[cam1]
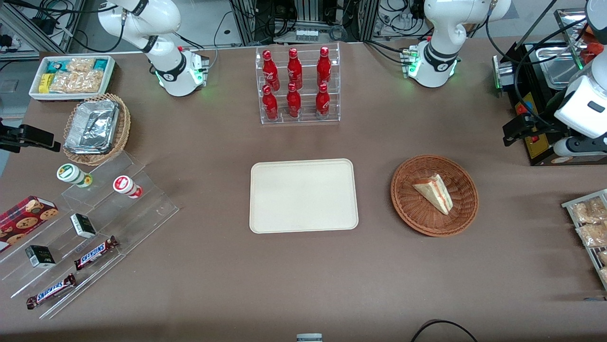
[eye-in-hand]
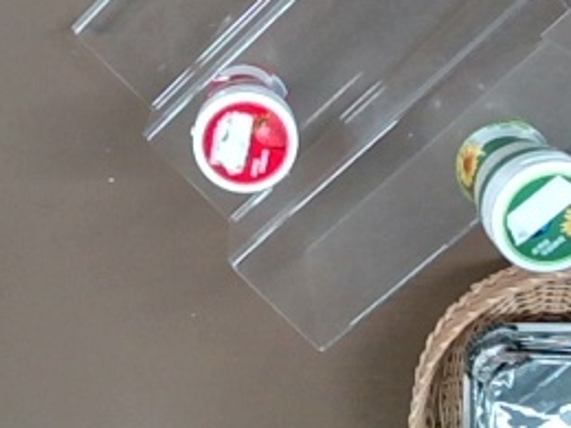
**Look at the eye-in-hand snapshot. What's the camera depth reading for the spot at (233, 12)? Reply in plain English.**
From where the picture was taken, the spot at (233, 12) is about 57.4 cm away.

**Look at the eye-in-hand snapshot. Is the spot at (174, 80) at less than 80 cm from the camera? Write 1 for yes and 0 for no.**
1

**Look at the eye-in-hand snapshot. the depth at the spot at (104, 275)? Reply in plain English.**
The distance between the lens and the spot at (104, 275) is 64.1 cm.

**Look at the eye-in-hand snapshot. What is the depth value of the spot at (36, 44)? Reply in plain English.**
The distance from the camera to the spot at (36, 44) is 58.0 cm.

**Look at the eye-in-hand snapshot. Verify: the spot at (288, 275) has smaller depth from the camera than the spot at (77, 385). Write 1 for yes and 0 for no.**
1

